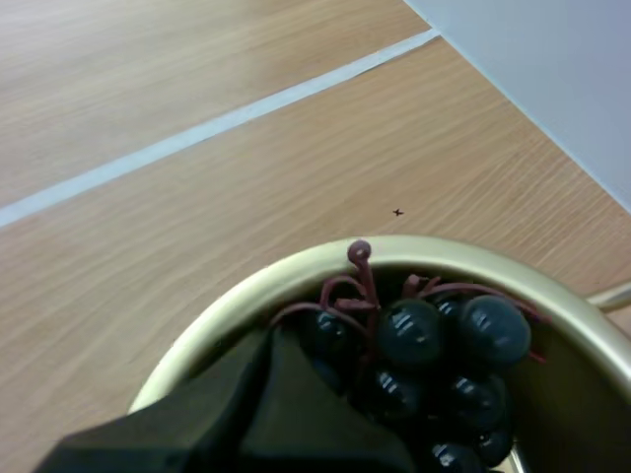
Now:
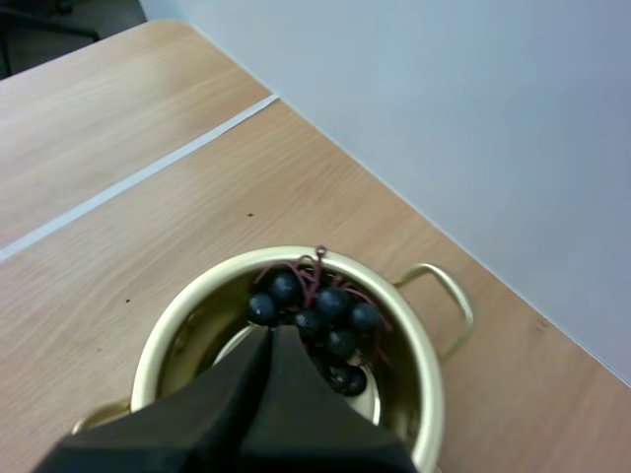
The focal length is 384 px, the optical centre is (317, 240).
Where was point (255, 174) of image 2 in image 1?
[406, 147]
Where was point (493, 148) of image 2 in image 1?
out of view
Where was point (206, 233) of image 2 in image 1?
[327, 230]
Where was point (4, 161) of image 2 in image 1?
[35, 69]
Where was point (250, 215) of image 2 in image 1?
[398, 212]
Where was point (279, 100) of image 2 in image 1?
[441, 38]
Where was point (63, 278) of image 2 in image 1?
[95, 269]
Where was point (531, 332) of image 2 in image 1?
out of view
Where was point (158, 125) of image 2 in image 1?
[260, 49]
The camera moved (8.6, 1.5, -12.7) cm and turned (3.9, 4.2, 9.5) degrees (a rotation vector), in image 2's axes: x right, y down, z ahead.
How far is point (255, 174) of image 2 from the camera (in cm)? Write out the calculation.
Same point in image 1: (406, 147)
Lens distortion: small
With the camera's turn undone = (406, 147) rotated by (-3.9, -4.2, -9.5) degrees = (362, 164)
Shift in x = 362 - 255 = 107 px
Pixels from centre = 362 - 317 = 45 px
Depth = (focal length × move right - pixels from centre × move ahead) / shift = (384 × 8.6 - 45 × (-12.7)) / 107 = (3302.4 - (-571.5)) / 107 = 3873.9 / 107 = 36.2 cm
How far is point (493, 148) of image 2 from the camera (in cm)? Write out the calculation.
Same point in image 1: out of view, so can't triangulate
Depth ≈ 24.2 cm
